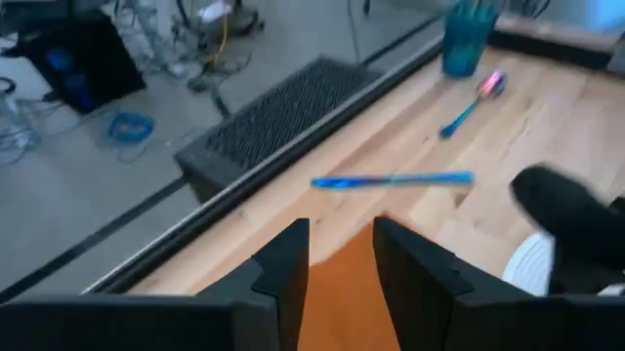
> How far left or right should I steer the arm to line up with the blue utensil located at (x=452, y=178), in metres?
right 0.182 metres
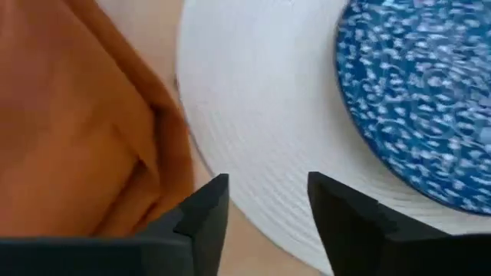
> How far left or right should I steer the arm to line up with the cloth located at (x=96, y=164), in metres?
left 0.107 metres
